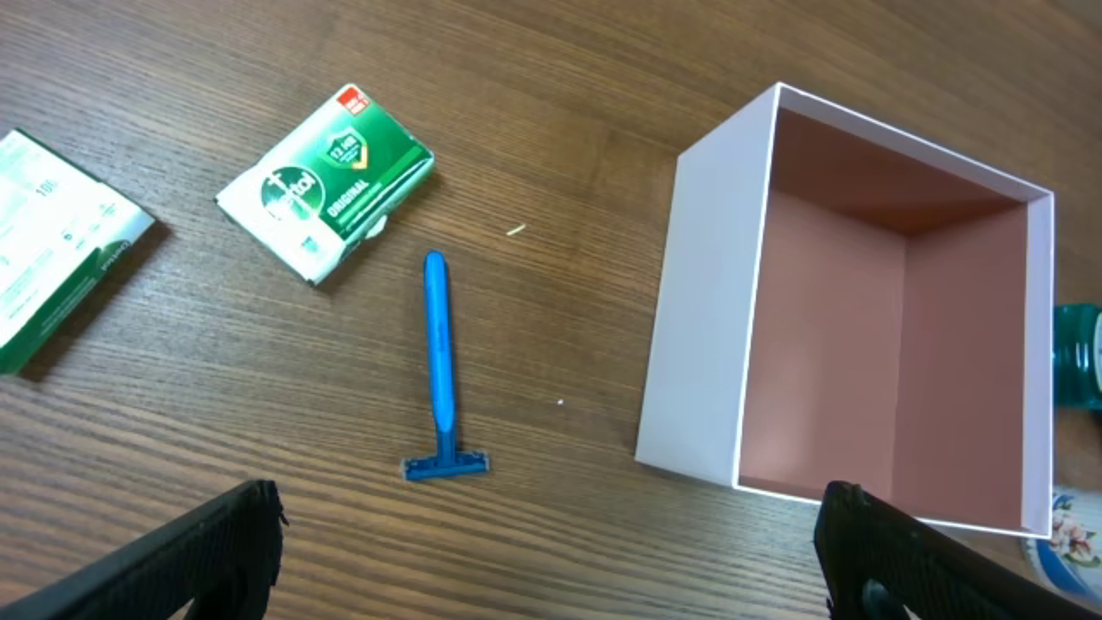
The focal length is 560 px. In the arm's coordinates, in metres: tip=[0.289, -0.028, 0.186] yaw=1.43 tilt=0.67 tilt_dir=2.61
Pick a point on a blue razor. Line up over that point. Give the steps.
Blue razor: pixel (450, 464)
Going straight down, the gripper lands at: (437, 437)
Gap right in the image ≈ 0.008 m
Gap up in the image ≈ -0.013 m
Image right, in the arm's axes = (cos(yaw), sin(yaw)) = (cos(1.43), sin(1.43)) = (0.140, 0.990)
Image up, in the arm's axes = (-sin(yaw), cos(yaw)) = (-0.990, 0.140)
Move = gap right × image right + gap up × image up = 0.008 × (0.140, 0.990) + (-0.013) × (-0.990, 0.140) = (0.014, 0.006) m
Goal = tip + move = (0.289, -0.028) + (0.014, 0.006) = (0.303, -0.022) m
Length of the move = √(0.014² + 0.006²) = 0.015 m
Lined up before moving (within 0.02 m)? 0.015 < 0.02, so yes
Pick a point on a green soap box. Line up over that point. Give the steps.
Green soap box: pixel (322, 188)
Going straight down, the gripper lands at: (437, 437)
Gap right in the image ≈ -0.059 m
Gap up in the image ≈ 0.115 m
Image right, in the arm's axes = (cos(yaw), sin(yaw)) = (cos(1.43), sin(1.43)) = (0.140, 0.990)
Image up, in the arm's axes = (-sin(yaw), cos(yaw)) = (-0.990, 0.140)
Move = gap right × image right + gap up × image up = -0.059 × (0.140, 0.990) + 0.115 × (-0.990, 0.140) = (-0.122, -0.042) m
Goal = tip + move = (0.289, -0.028) + (-0.122, -0.042) = (0.167, -0.070) m
Length of the move = √((-0.122)² + (-0.042)²) = 0.129 m
Lined up before moving (within 0.02 m)? 0.129 ≥ 0.02, so no
